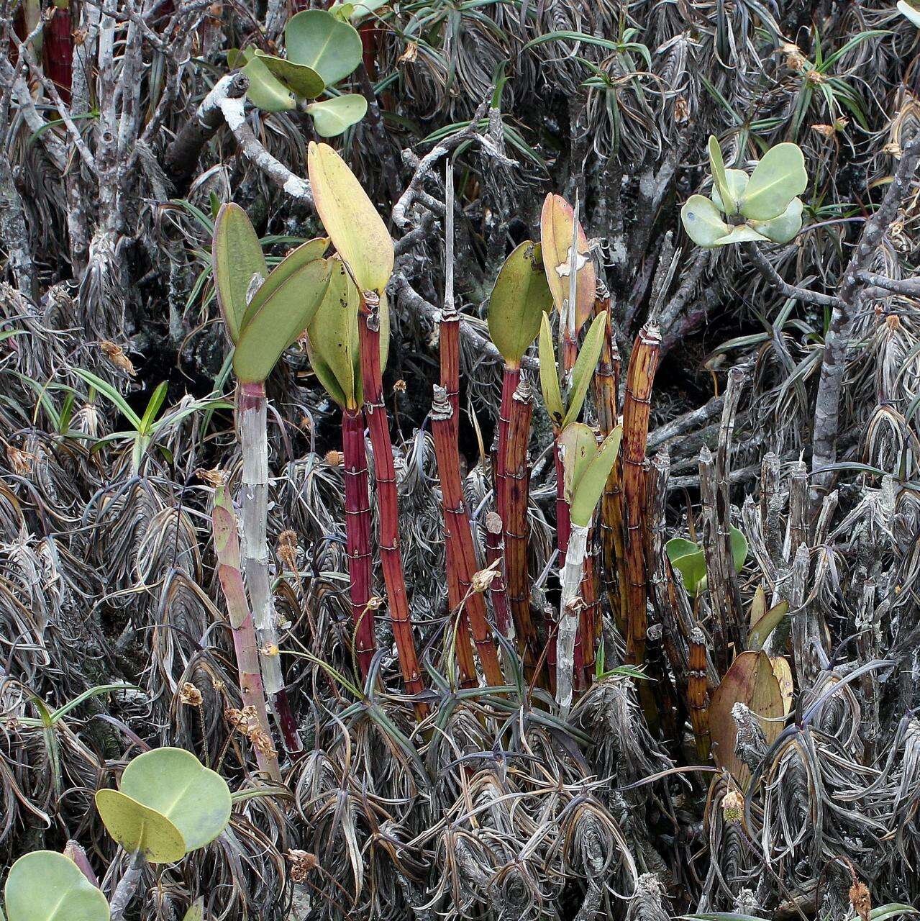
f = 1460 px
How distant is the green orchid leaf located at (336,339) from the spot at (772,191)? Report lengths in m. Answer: 0.44
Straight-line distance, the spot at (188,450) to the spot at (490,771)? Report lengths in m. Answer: 0.64
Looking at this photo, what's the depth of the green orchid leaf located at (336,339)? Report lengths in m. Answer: 1.19
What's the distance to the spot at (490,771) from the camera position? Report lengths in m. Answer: 1.24
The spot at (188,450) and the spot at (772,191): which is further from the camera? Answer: spot at (188,450)
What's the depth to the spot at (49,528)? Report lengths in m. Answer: 1.54
